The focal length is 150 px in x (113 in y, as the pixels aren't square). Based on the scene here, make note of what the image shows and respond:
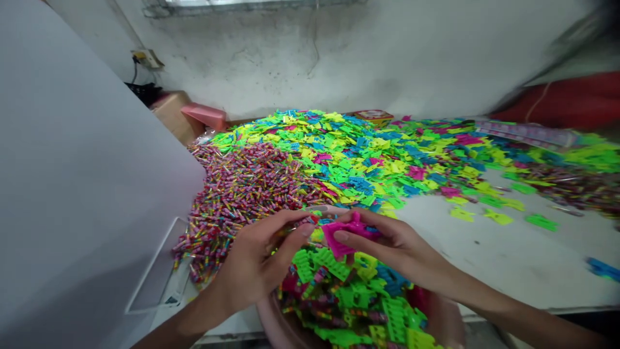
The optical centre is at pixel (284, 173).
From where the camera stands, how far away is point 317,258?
0.255m

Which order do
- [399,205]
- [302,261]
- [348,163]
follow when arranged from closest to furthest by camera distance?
1. [302,261]
2. [399,205]
3. [348,163]

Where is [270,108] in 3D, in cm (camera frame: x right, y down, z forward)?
(-9.3, -56.8, 100.8)

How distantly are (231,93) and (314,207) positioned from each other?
1011 mm

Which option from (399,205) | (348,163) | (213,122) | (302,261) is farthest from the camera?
(213,122)

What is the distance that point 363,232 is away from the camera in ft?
0.566

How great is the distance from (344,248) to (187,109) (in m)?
1.068

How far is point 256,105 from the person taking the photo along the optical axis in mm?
987

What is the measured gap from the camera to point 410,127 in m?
1.036

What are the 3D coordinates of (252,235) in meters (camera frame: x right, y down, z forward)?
(-0.032, 0.081, 0.151)

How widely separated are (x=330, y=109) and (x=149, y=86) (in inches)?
40.47

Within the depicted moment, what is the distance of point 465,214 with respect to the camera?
1.656ft

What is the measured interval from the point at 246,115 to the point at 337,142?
2.305 feet

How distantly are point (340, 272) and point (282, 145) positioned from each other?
541 millimetres

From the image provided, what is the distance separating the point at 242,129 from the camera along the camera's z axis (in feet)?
2.638

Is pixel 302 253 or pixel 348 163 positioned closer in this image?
pixel 302 253

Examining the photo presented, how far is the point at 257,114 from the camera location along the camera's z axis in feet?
3.393

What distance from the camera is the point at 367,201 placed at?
515mm

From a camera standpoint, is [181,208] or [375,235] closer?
[375,235]

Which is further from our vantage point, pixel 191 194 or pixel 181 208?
pixel 191 194

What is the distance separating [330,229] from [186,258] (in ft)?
1.532

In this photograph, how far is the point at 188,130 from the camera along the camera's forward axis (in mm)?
808

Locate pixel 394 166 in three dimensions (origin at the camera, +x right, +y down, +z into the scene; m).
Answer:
(0.458, -0.037, 0.637)
